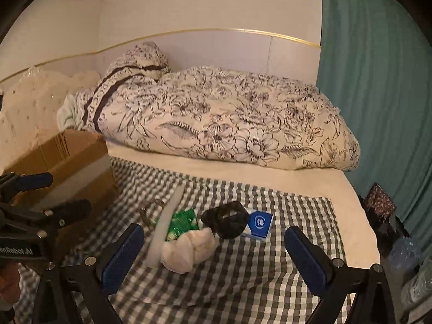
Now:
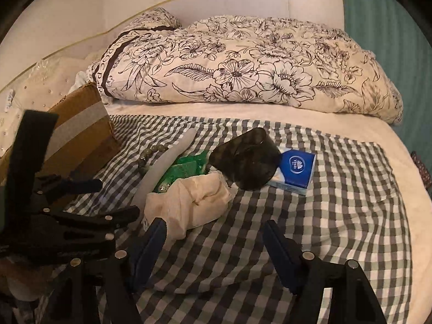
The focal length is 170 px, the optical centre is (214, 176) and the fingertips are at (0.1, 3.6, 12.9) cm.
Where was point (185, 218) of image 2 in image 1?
[191, 259]
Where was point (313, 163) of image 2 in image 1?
[271, 220]
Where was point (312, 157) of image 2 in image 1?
[270, 216]
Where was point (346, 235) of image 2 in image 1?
[291, 265]
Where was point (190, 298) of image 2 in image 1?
[198, 308]
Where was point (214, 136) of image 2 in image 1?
[198, 194]
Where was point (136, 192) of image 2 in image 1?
[151, 241]
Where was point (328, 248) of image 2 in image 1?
[279, 273]
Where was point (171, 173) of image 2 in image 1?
[173, 225]
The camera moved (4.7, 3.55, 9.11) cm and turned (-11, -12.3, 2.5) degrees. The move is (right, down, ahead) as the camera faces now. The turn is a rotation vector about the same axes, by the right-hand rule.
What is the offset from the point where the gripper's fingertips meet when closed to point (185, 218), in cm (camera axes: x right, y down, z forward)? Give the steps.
Match in image 1: (191, 259)
Lens distortion: small
With the camera's turn undone = (191, 259) rotated by (11, 12.3, -2.5) degrees = (231, 221)
Disparity in x = 231 - 185 = 46 px
Pixels from centre = 231 - 214 = 17 px
Depth = (focal length × move right - pixels from centre × move ahead) / disparity = (170 × 4.7 - 17 × 9.11) / 46 = (799 - 154.87) / 46 = 644.13 / 46 = 14.0 cm
Right of the camera = (x - centre x) × depth / focal length = (185 - 214) × 14.0 / 170 = -2.4 cm
Down from the camera = (y - centre y) × depth / focal length = (218 - 176) × 14.0 / 170 = 3.5 cm
Offset = (right, down, depth) - fingertips = (-2.4, 3.5, 14.0) - (0.1, 3.6, 12.9) = (-2.5, -0.1, 1.1) cm
Between the fingers? maybe
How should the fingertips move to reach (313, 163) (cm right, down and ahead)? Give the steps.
Match in image 1: (271, 220)
Lens distortion: too large to triangulate
Estimated depth ≈ 17.5 cm
Right of the camera ≈ 11.6 cm
Down from the camera ≈ -1.6 cm
Offset = (right, down, depth) - fingertips = (11.6, -1.6, 17.5) - (0.1, 3.6, 12.9) = (11.5, -5.2, 4.6) cm
Between the fingers? no
